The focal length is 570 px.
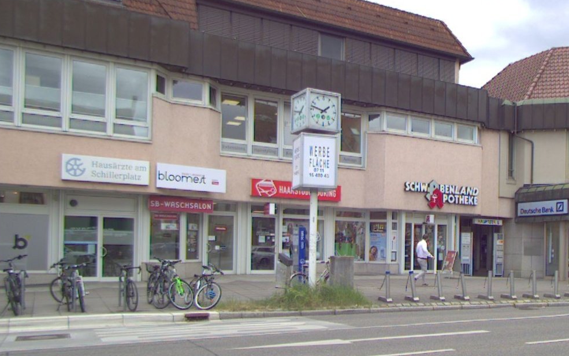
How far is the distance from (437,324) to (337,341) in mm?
2994

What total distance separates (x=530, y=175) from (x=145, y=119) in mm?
17729

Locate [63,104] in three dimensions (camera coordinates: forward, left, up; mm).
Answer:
(18906, 6641, 2065)

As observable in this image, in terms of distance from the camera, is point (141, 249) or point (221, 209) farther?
point (221, 209)

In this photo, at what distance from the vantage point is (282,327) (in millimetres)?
10253

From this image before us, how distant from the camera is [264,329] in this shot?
397 inches

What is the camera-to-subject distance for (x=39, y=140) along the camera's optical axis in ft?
60.4

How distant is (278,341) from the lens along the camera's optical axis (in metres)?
8.48

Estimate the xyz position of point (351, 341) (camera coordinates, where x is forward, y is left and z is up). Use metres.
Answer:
(8.42, -1.01, -2.38)

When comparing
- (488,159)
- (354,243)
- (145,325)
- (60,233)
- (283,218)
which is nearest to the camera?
(145,325)

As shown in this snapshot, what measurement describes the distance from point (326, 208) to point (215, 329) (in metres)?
14.1

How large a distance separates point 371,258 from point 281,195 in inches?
200

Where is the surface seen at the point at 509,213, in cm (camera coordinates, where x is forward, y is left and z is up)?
(2712, -1121, -164)

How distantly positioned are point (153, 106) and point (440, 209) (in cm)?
1304

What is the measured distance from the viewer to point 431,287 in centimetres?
1736

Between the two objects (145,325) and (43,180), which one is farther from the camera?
(43,180)

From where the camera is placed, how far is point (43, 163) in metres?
18.4

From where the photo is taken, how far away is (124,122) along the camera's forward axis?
19.6 meters

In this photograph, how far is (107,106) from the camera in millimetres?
19389

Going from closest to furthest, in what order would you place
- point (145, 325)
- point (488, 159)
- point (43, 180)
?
point (145, 325)
point (43, 180)
point (488, 159)

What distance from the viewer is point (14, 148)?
18.2m

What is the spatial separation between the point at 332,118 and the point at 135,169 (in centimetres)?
728
